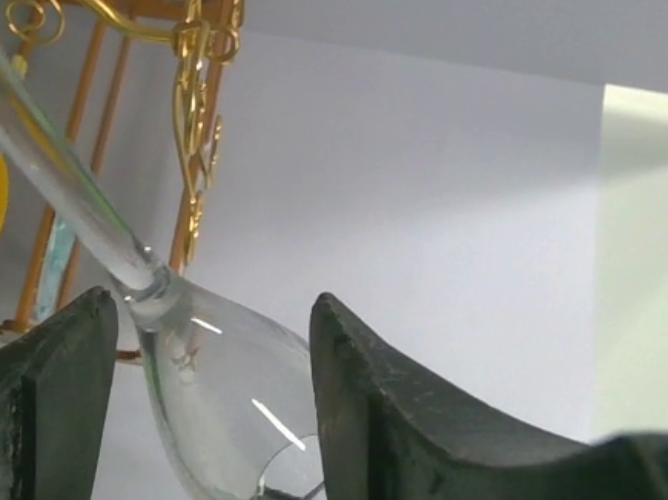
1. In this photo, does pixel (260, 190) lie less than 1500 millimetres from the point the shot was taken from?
Yes.
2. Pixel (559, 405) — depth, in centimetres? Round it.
Approx. 95 centimetres.
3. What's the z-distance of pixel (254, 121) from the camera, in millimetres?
Approx. 961 millimetres.
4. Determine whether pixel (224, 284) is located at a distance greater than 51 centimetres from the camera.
Yes.
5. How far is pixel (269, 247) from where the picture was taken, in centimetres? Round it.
Approx. 93 centimetres.
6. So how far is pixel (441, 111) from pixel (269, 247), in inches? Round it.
Approx. 13 inches.
